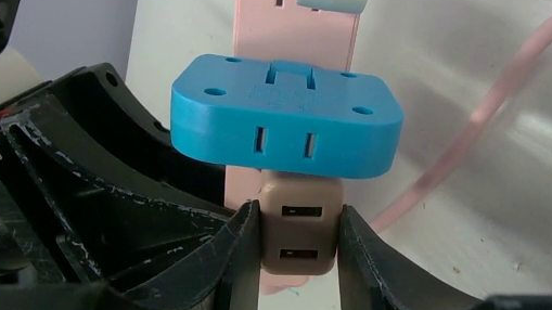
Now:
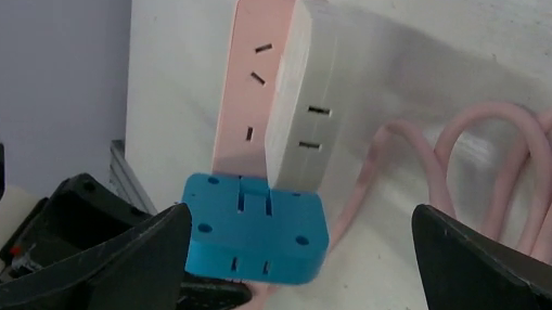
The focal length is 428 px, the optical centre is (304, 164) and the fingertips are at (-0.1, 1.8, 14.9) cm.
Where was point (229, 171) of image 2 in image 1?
[257, 58]
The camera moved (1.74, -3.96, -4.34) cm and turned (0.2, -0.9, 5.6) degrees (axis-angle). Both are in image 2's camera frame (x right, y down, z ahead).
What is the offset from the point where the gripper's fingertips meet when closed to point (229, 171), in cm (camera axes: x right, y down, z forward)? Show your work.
Same point in image 1: (257, 58)
Lens distortion: small
Without the rotation = (257, 58) rotated by (-0.2, 0.9, -5.6) degrees = (254, 65)
Shift in y = 65 - 171 = -106 px
Pixels from centre = 65 - 164 = -99 px
Depth = (focal length · move down - pixels from centre · move ahead) / shift = (428 · (-3.96) - (-99) · (-4.34)) / (-106) = (-1694.88 - 429.66) / (-106) = -2124.54 / (-106) = 20.0 cm
Right of the camera = (x - centre x) · depth / focal length = (229 - 304) · 20.0 / 428 = -3.5 cm
Down from the camera = (y - centre y) · depth / focal length = (171 - 164) · 20.0 / 428 = 0.3 cm
From the fingertips = (right, down, depth) - fingertips = (-3.5, 0.3, 20.0) - (-0.1, 1.8, 14.9) = (-3.4, -1.5, 5.1) cm
If I closed now, would that point be between the fingertips? no
